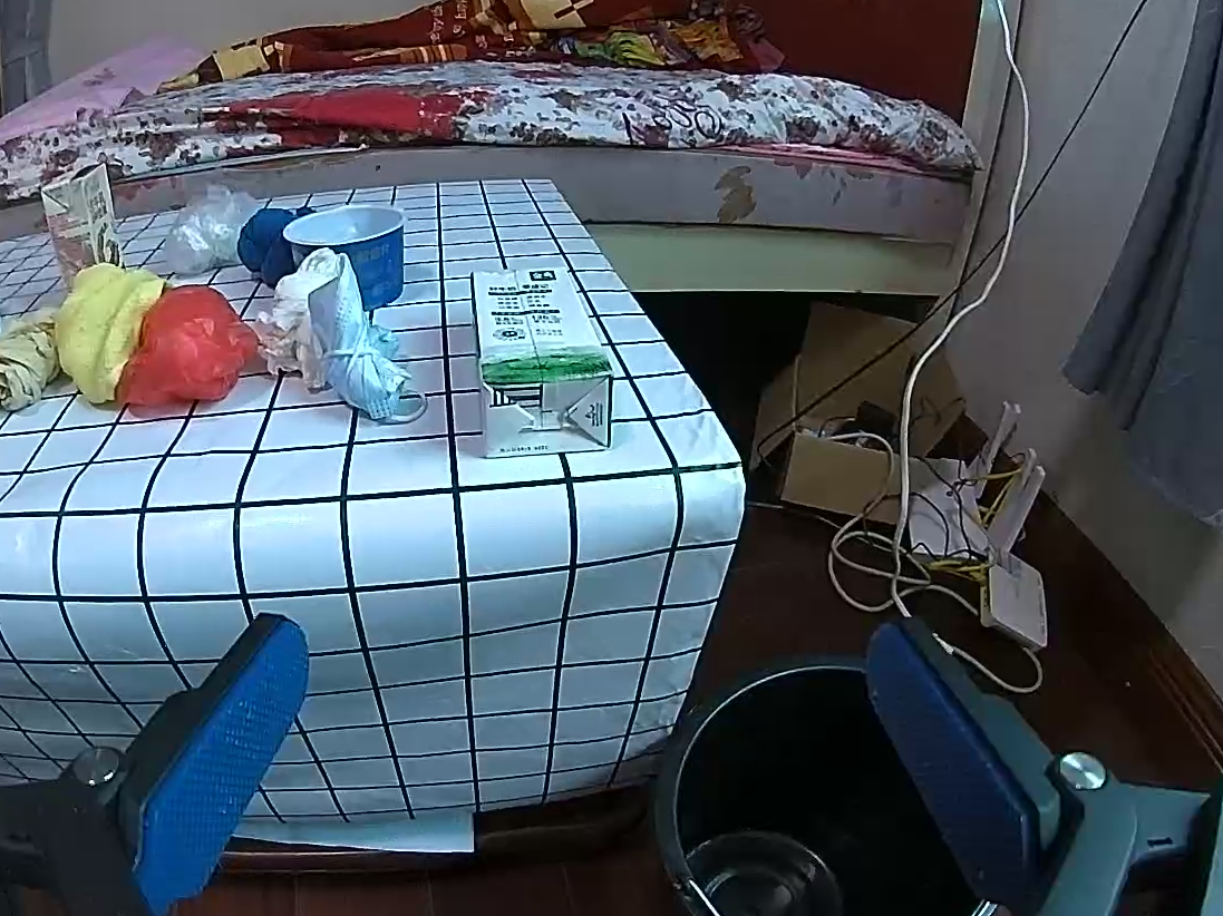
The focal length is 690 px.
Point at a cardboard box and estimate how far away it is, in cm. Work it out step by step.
Location: (542, 357)
Edge pixels: (478, 365), (609, 355)
Size in the image = √((609 − 478)² + (365 − 355)²) = 131 px
Physical size ≈ 5.4 cm
Distance = focal length × physical size ÷ size in the image = 690 × 5.4 ÷ 131 = 28.4 cm
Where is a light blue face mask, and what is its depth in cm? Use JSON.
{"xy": [362, 372], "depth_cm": 29.7}
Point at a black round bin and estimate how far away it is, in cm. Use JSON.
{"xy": [808, 870], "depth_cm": 49.2}
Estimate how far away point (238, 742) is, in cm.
8.0
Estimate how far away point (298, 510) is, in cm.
25.3
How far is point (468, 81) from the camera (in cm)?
89.8
